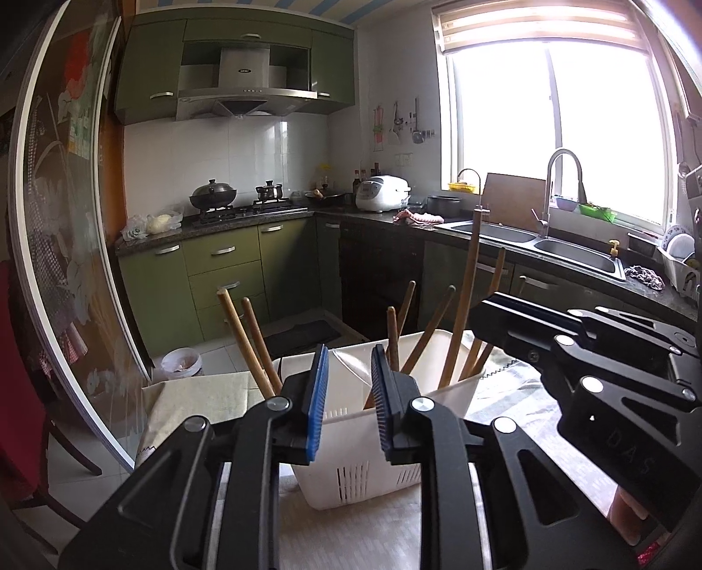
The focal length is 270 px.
Prompt: Could you estimate how far the point at (388, 194) is from the camera (m)? Format: JSON
Response: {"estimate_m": 1.46}

Prompt: Could you estimate how far the point at (353, 315) is from the camera (m)? Format: JSON
Response: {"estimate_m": 1.66}

Prompt: Could you estimate how far the point at (310, 216) is from the camera (m)? Format: JSON
Response: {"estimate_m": 1.69}

Prompt: Could you estimate how far the point at (431, 283) is from the camera (m)? Format: JSON
Response: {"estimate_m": 1.09}

Prompt: Could you estimate how far the point at (226, 277) is from the camera (m)? Format: JSON
Response: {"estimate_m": 1.50}

Prompt: Could you estimate how far the point at (433, 377) is from the camera (m)? Format: JSON
Response: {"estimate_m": 0.21}

